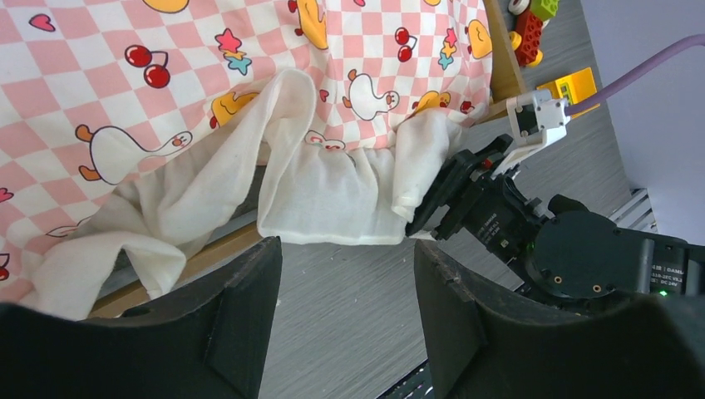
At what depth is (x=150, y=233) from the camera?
202mm

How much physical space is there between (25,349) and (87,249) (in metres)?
0.171

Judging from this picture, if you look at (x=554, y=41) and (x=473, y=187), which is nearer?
(x=473, y=187)

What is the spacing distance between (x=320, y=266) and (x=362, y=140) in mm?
158

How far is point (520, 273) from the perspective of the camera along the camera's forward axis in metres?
0.312

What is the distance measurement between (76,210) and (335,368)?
29.9 cm

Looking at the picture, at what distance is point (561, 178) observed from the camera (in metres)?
0.578

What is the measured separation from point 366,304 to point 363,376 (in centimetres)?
8.1

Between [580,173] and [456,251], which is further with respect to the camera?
[580,173]

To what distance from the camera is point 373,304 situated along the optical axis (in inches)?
16.30

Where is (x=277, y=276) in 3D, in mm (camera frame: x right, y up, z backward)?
(-29, -29, -138)

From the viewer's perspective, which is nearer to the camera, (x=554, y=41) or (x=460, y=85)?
(x=460, y=85)

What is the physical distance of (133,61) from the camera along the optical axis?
0.608 ft

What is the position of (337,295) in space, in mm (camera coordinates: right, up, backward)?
(-17, -102, -394)

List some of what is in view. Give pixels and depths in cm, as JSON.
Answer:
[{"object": "ruffle", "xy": [332, 191], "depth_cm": 26.3}]

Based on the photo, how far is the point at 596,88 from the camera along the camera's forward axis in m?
0.636

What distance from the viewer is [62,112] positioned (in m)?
0.172

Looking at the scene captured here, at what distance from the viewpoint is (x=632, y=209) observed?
66.7 centimetres
